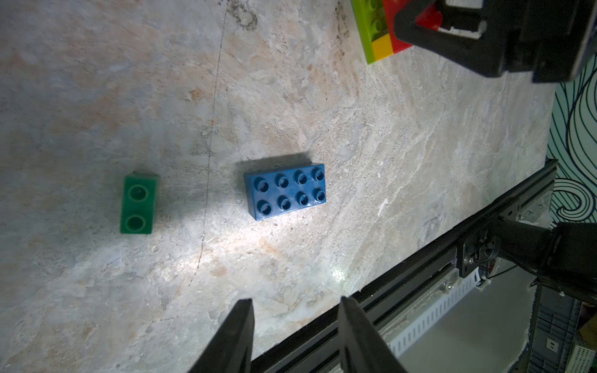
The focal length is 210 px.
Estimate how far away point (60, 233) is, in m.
0.120
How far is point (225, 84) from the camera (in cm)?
14.6
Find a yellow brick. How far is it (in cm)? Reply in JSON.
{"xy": [382, 48], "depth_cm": 17.9}
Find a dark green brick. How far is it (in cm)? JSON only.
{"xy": [138, 205], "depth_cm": 11.9}
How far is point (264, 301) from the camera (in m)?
0.189
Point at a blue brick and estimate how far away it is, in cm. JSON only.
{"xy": [286, 192], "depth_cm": 16.0}
